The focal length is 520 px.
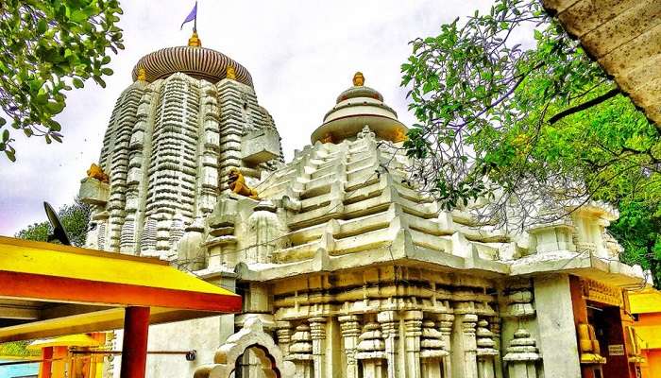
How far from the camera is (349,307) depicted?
27.2ft

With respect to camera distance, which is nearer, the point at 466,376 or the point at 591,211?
the point at 466,376

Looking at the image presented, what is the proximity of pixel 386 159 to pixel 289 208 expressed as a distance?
2.45 m

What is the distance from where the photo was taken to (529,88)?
25.7 feet

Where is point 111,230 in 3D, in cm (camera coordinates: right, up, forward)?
(-813, -153, 1953)

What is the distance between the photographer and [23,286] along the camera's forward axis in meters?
3.23

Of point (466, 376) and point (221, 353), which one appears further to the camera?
point (466, 376)

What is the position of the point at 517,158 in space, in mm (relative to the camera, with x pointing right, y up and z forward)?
(2187, 358, 6125)

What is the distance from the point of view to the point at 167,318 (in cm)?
531

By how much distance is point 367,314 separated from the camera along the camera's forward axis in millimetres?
8125

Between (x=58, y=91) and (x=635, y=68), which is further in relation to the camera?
(x=58, y=91)

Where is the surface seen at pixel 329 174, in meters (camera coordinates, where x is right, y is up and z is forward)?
(-0.03, 0.30, 10.81)

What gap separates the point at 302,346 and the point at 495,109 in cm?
516

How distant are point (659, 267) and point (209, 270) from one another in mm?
14188

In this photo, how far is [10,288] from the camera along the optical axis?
124 inches

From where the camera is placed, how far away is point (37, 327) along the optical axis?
6.07 m

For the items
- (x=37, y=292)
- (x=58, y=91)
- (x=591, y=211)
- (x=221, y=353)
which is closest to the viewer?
(x=37, y=292)

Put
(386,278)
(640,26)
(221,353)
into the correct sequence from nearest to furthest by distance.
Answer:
(640,26)
(221,353)
(386,278)

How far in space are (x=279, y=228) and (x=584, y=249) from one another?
5610mm

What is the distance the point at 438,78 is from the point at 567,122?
6728 millimetres

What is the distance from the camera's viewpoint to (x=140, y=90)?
22.6m

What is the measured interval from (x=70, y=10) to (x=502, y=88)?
3290 mm

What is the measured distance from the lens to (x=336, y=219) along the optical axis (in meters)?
9.47
